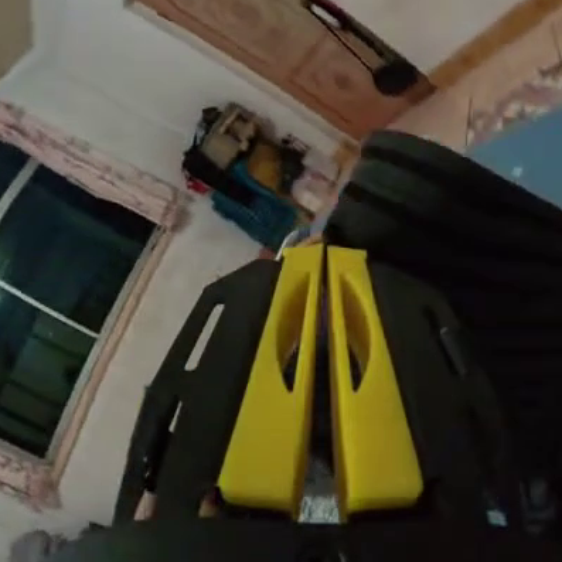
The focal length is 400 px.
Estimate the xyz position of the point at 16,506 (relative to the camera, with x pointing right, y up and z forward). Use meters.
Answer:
(-2.525, -2.109, 2.959)

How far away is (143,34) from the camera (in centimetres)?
299.8

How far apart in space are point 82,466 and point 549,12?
492.2cm

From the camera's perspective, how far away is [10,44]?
3092mm

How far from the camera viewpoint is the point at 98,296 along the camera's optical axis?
3725 mm

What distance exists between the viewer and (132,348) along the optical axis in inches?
138.92

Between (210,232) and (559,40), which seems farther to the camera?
(210,232)

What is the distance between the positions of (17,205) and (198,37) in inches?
96.96

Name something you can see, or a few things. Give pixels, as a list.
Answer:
- pants [486, 248]

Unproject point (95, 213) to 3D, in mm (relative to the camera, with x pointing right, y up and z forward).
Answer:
(-1911, 673, 3817)

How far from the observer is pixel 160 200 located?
366.7 cm

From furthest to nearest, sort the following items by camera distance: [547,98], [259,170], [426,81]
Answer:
[259,170], [426,81], [547,98]

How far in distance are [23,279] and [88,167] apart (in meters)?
1.275

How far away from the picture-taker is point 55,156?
11.476 ft

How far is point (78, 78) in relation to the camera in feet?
11.950

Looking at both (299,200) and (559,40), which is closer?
(559,40)

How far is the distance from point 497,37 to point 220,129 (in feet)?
7.351

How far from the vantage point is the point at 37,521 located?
3.005 metres
